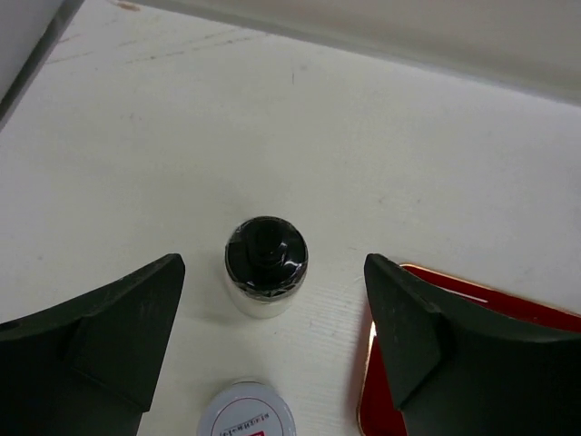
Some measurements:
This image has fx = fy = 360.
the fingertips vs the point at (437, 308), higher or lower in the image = Higher
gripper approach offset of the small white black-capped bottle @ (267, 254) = 3.9cm
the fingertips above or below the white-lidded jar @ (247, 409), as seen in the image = Above
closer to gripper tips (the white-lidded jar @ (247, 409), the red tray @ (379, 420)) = The white-lidded jar
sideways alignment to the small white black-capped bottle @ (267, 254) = 0.5cm to the left
